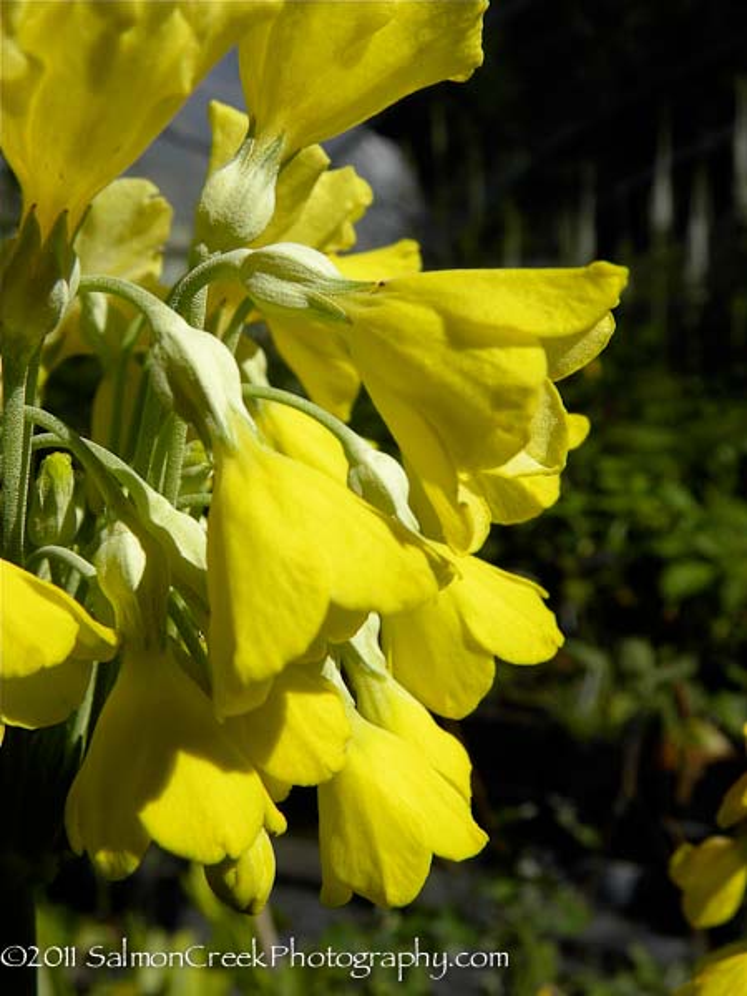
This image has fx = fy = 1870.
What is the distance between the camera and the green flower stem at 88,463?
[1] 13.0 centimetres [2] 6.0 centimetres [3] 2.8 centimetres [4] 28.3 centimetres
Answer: 1
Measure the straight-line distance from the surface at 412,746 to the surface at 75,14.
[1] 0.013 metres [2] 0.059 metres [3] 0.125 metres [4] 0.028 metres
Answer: 2
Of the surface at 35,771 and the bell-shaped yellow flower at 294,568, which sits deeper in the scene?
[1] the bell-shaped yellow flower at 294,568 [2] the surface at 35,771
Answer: 2
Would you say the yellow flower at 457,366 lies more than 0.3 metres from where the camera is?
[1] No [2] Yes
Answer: 1
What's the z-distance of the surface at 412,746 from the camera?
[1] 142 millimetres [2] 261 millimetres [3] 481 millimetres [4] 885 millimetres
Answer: 1
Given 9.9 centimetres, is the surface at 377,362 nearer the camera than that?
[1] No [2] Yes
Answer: 1
